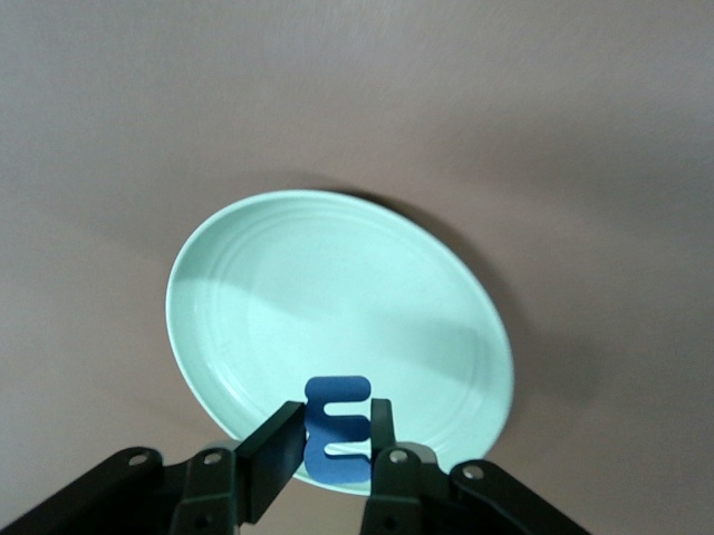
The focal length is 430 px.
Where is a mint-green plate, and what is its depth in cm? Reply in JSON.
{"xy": [296, 287], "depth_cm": 25.2}
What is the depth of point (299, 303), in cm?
25.7
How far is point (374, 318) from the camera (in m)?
0.25
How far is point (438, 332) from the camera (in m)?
0.24
